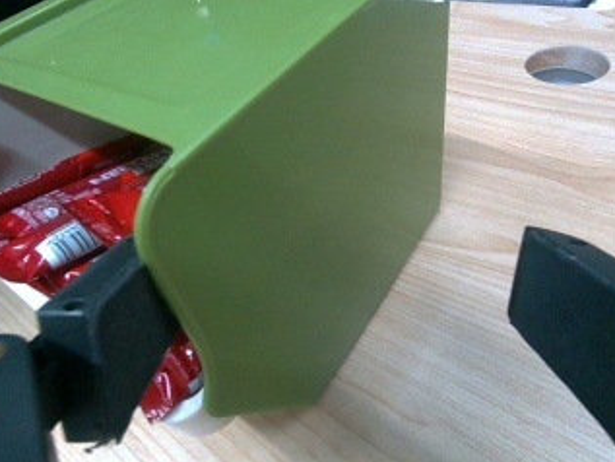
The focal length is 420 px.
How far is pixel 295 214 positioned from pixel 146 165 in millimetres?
94

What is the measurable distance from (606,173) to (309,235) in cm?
18.6

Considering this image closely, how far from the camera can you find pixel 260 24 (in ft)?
0.374

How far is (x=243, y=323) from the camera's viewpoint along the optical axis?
0.106 m

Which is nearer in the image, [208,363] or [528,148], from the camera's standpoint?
[208,363]

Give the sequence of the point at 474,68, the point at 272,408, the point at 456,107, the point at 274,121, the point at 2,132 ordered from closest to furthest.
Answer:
the point at 274,121, the point at 272,408, the point at 2,132, the point at 456,107, the point at 474,68

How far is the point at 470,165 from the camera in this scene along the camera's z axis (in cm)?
24.1

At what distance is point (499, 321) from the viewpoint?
0.581 ft

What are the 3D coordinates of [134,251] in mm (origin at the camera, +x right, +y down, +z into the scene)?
(-30, 4, 73)

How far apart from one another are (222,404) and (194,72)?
84mm

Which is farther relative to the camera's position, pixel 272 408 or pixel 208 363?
pixel 272 408

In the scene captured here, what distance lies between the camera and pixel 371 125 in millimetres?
128

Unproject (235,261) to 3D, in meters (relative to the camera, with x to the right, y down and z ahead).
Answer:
(-0.016, 0.007, 0.095)

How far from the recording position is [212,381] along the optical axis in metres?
0.103

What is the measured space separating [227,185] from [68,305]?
3.6 cm

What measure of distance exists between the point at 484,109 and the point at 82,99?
24.7 cm

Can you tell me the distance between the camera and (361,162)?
13.1cm

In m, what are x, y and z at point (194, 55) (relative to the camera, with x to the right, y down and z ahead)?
(-0.029, -0.045, 0.107)

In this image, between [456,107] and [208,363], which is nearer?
[208,363]

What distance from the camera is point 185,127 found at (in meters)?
0.079

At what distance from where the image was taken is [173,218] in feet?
0.248

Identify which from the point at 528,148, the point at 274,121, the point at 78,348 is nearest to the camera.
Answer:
the point at 78,348

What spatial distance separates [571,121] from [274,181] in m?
0.229
